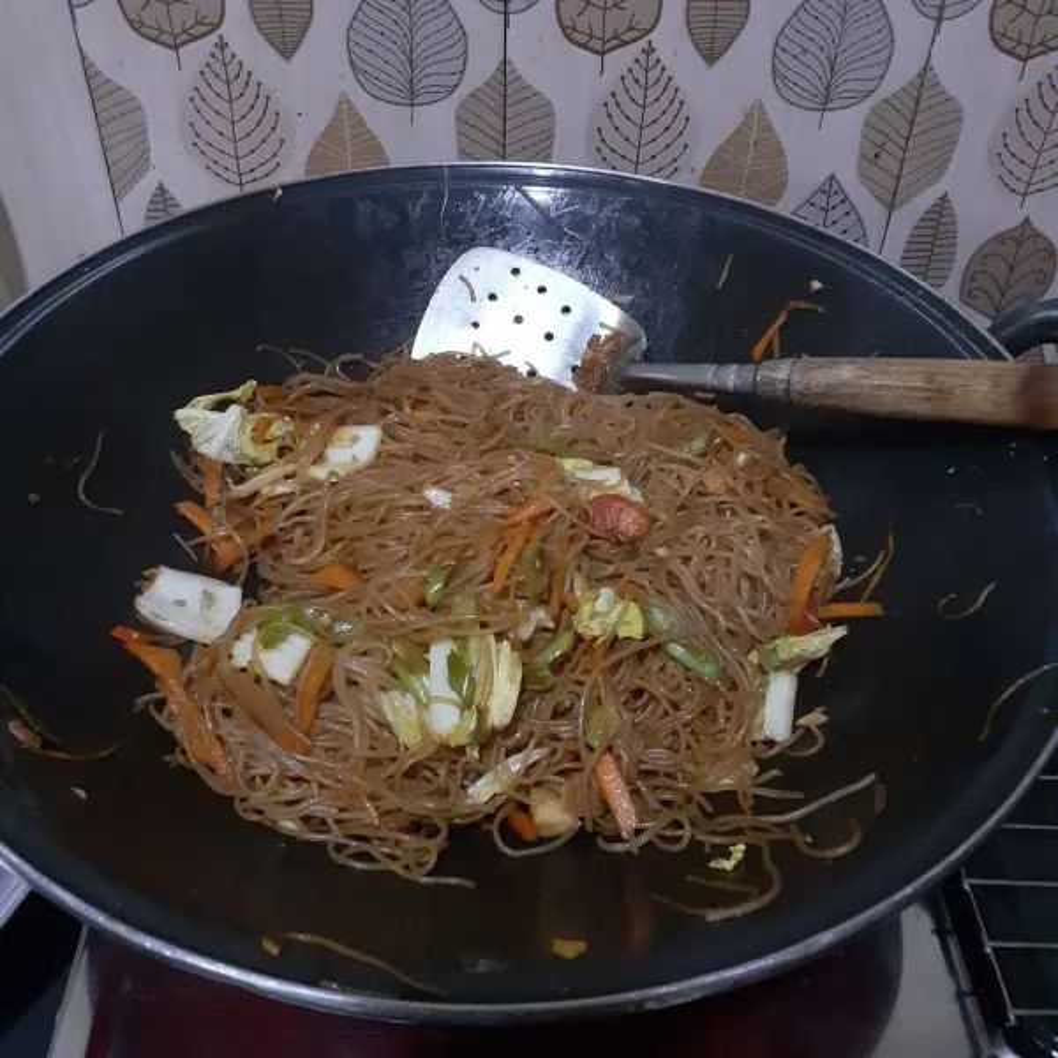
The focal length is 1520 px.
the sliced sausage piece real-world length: 2.4 cm
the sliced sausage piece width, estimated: 1.7 cm
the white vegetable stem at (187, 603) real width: 2.4 cm
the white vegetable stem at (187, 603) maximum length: 3.8 cm
